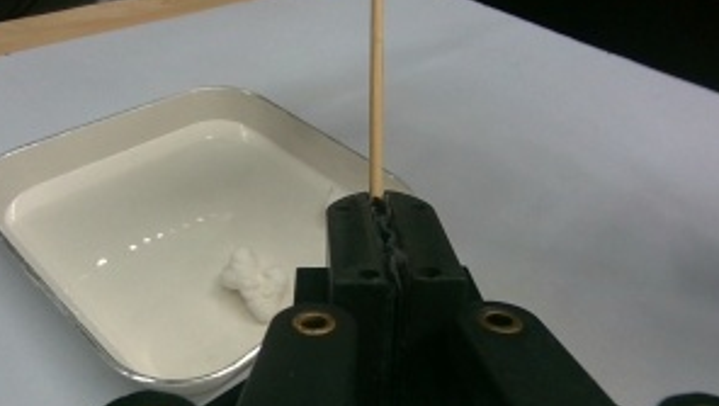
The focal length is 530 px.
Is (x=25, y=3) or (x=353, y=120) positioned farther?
(x=25, y=3)

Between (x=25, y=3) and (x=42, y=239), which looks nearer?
(x=42, y=239)

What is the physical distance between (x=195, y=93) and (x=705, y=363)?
0.273m

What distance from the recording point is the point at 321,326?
7.3cm

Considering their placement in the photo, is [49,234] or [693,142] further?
[693,142]

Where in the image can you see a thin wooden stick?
(375, 64)

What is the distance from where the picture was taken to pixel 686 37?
0.705 m

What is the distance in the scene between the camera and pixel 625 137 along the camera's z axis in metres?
0.368

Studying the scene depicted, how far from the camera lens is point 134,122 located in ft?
0.867

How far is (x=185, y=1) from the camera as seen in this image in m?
0.472

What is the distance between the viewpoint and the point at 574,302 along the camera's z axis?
0.239 metres

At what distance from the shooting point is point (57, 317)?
0.611 feet

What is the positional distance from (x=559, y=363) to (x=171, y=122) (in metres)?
0.256

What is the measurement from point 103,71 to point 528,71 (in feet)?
1.020

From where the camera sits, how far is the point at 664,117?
15.75 inches

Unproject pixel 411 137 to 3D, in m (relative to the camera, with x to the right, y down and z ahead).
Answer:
(0.031, -0.039, 0.323)

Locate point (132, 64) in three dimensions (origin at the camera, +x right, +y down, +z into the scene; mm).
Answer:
(-148, -90, 337)

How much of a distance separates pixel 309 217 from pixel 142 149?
0.320ft
